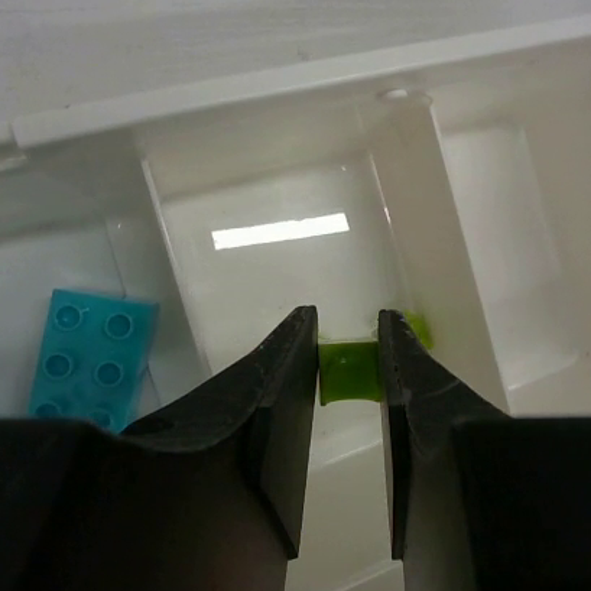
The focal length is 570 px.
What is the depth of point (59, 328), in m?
0.18
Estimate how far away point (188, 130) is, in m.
0.14
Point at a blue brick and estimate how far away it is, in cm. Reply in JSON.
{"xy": [97, 337], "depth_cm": 18.6}
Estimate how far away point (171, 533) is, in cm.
5.0
